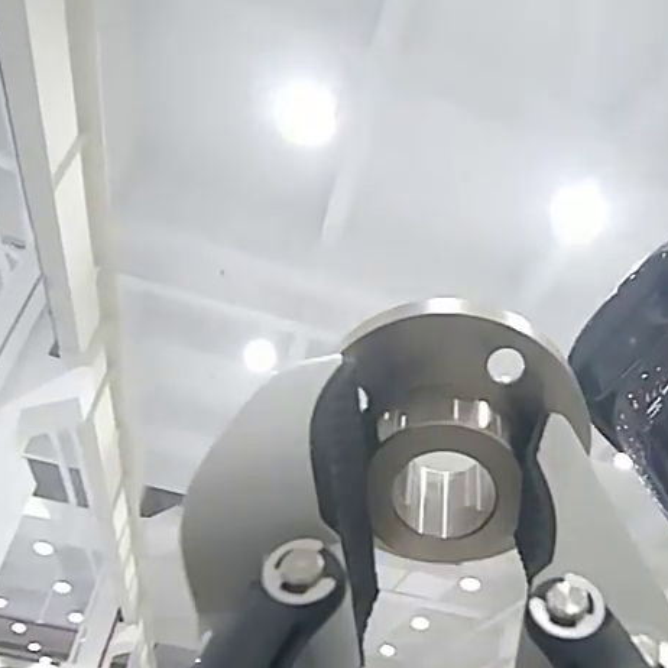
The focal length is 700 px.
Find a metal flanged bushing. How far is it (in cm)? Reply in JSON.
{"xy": [459, 385], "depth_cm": 13.0}
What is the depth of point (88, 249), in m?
5.733
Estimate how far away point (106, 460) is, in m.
7.130
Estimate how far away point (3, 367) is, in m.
5.844
